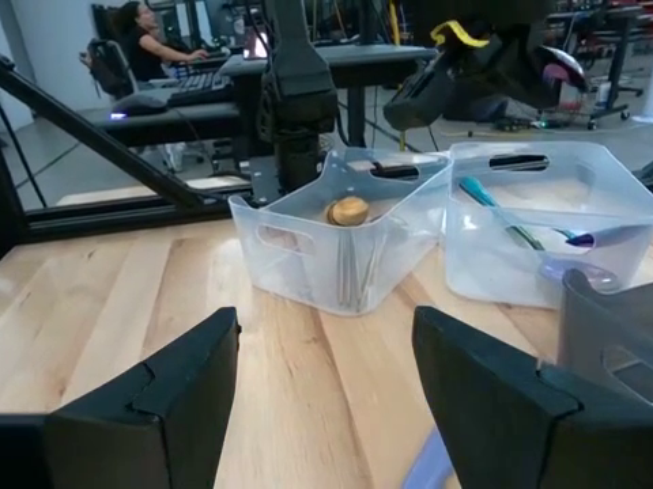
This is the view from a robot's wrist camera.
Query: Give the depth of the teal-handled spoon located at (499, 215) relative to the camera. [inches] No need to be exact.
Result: Looking through the camera, the teal-handled spoon located at (499, 215) is about 12 inches away.
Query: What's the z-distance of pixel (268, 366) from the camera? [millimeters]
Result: In this image, the depth of pixel (268, 366) is roughly 300 millimeters.
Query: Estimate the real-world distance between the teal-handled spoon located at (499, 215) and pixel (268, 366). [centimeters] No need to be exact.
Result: From the teal-handled spoon located at (499, 215) to pixel (268, 366) it is 19 centimeters.
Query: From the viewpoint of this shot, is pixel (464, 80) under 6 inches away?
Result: no
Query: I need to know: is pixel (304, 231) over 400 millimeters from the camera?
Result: no
